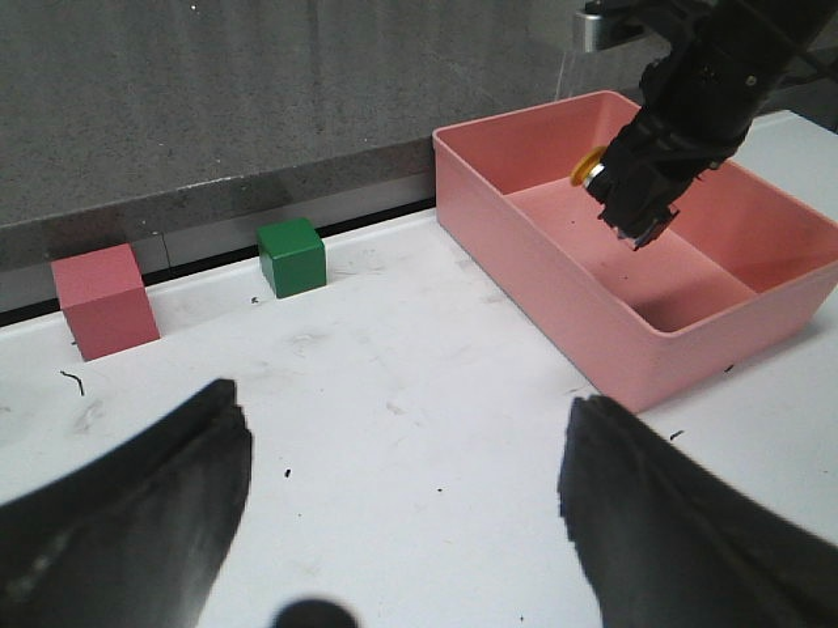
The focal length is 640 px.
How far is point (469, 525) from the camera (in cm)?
42.6
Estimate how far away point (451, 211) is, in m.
0.639
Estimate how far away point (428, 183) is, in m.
0.681
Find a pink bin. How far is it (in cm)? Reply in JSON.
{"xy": [580, 281], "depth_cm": 48.4}
